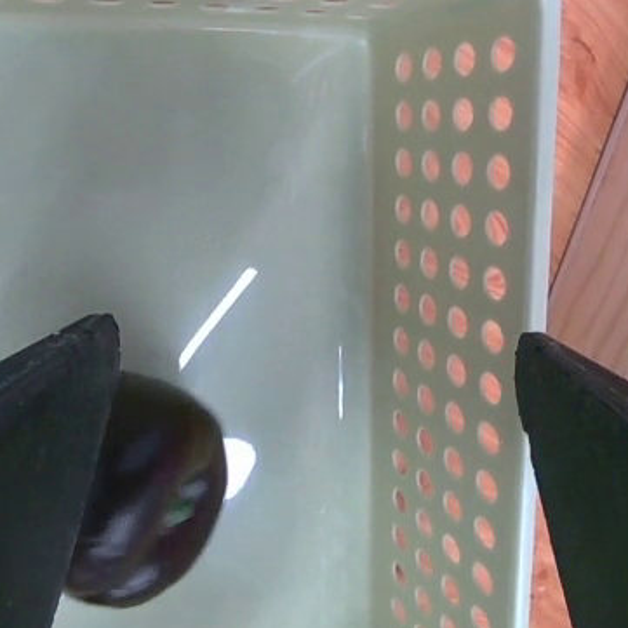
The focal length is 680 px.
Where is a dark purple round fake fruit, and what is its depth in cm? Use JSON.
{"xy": [157, 493], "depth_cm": 17.0}
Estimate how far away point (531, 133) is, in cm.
16.5
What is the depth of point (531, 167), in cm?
16.6
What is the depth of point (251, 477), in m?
0.24
